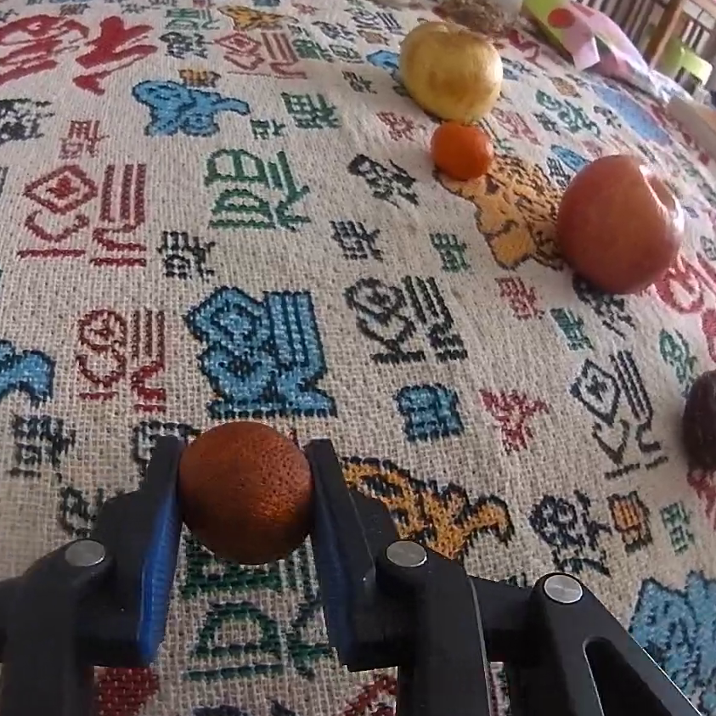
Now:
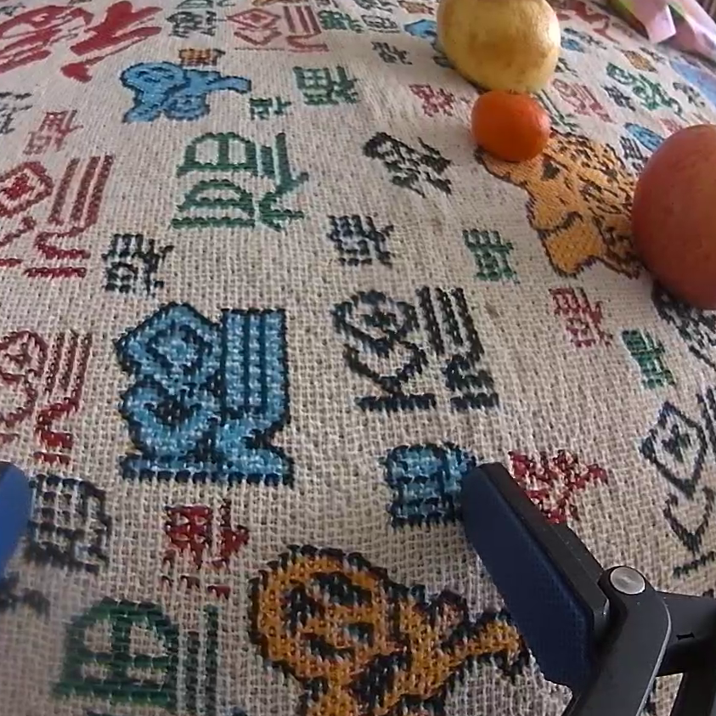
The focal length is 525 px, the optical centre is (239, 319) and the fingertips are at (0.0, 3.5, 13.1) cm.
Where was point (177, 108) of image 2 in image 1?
[190, 125]
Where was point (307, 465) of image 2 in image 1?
[344, 401]
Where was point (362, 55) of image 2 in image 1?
[337, 84]
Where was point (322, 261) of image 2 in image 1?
[331, 255]
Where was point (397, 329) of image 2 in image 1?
[391, 306]
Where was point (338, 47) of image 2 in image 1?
[315, 75]
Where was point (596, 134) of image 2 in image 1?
[527, 156]
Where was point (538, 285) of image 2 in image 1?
[487, 275]
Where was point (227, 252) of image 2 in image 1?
[259, 248]
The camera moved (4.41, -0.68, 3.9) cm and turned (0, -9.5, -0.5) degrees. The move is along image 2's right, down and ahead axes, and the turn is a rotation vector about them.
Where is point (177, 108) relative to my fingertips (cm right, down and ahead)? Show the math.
Same point in image 1: (190, 125)
Lens distortion: small
Corrected for the turn = (190, 125) rotated by (0, 9.5, 0.5) degrees = (279, 125)
Parallax in x = 279 - 177 = 102 px
Pixels from centre = 279 - 239 = 40 px
Depth = (focal length * move right - pixels from centre * move ahead) / parallax = (525 * 4.41 - 40 * 3.9) / 102 = (2315.25 - 156) / 102 = 2159.25 / 102 = 21.2 cm
Right of the camera ≈ -2.7 cm
Down from the camera ≈ -9.1 cm
Offset = (right, down, depth) - fingertips = (-2.7, -9.1, 21.2) - (0.0, 3.5, 13.1) = (-2.7, -12.6, 8.1) cm
Between the fingers? no
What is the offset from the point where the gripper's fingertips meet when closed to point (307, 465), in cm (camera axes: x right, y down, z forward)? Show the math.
Same point in image 1: (344, 401)
Lens distortion: small
Corrected for the turn = (344, 401) rotated by (0, 9.5, 0.5) degrees = (438, 406)
Parallax in x = 438 - 307 = 131 px
Pixels from centre = 438 - 239 = 199 px
Depth = (focal length * move right - pixels from centre * move ahead) / parallax = (525 * 4.41 - 199 * 3.9) / 131 = (2315.25 - 776.1) / 131 = 1539.15 / 131 = 11.7 cm
Right of the camera = (x - centre x) * depth / focal length = (307 - 239) * 11.7 / 525 = 1.5 cm
Down from the camera = (y - centre y) * depth / focal length = (465 - 319) * 11.7 / 525 = 3.3 cm
Offset = (right, down, depth) - fingertips = (1.5, 3.3, 11.7) - (0.0, 3.5, 13.1) = (1.5, -0.2, -1.4) cm
Between the fingers? yes
